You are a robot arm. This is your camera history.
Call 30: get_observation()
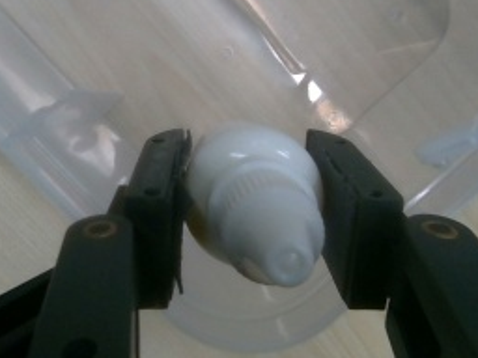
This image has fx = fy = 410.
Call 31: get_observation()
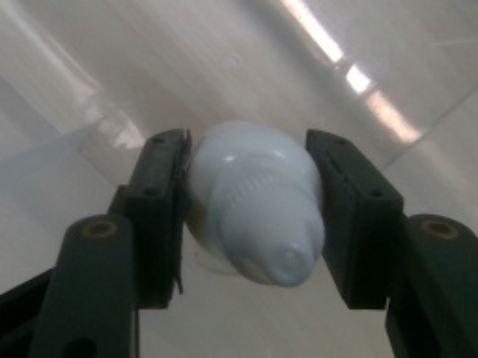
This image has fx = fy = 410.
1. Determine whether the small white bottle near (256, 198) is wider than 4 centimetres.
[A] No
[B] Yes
A
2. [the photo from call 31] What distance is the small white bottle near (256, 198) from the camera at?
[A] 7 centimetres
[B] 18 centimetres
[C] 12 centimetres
A
